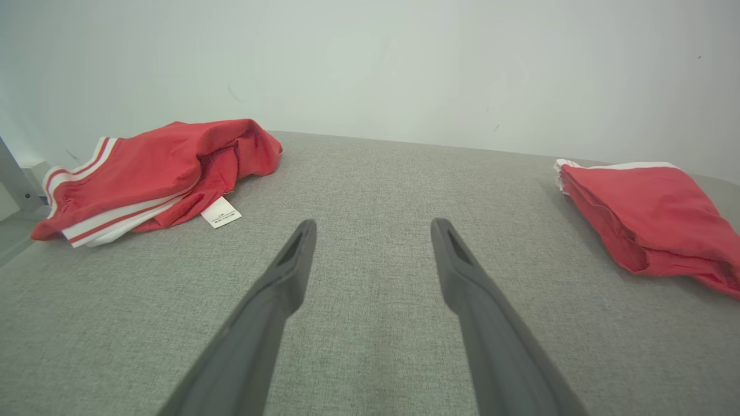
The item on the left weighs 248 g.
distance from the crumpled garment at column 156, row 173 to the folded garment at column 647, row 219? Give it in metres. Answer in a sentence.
Going straight from the crumpled garment at column 156, row 173 to the folded garment at column 647, row 219 covers 0.441 m.
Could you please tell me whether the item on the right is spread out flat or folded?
It is folded over on itself.
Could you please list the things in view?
Two red garments with white trim, a grey surface, a pale wall and two gripper fingers are in view.
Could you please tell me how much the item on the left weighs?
It weighs 248 g.
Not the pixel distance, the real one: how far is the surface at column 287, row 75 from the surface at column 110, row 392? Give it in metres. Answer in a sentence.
The real-world distance between the surface at column 287, row 75 and the surface at column 110, row 392 is approximately 0.593 m.
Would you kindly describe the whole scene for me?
A grey, fabric-like surface runs back to a plain pale wall, with a red and white garment on the left and another on the right. The left one has striped trim and a white label showing. Two grey gripper fingers reach in from the bottom, with nothing between them.
